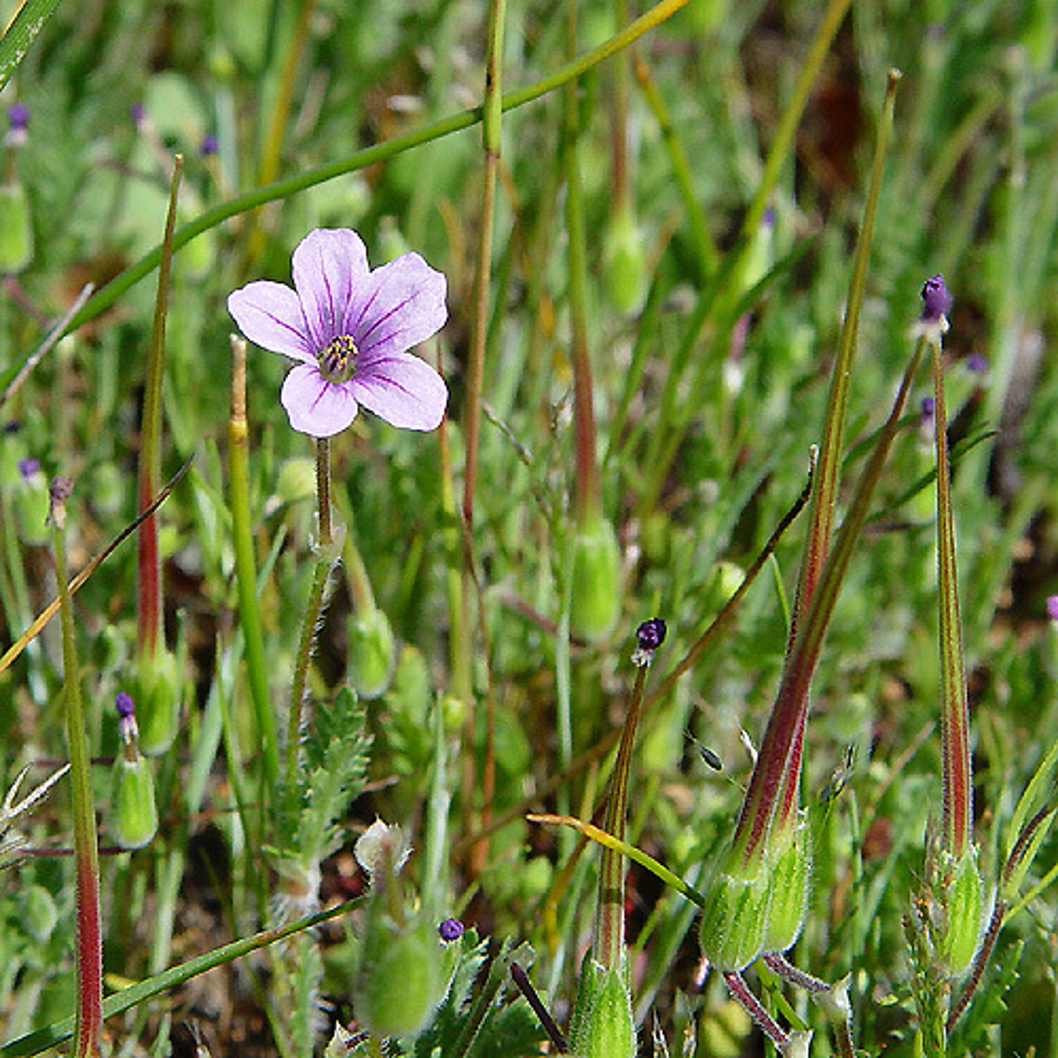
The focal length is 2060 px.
What's the camera depth reading for the green seed capsule at [963, 913]?
21.7 cm.

What's the camera depth reading for the flower stem at [949, 650]?
20.9 cm.

What's the camera depth reading for the purple flower at [350, 335]?
24.3 cm.

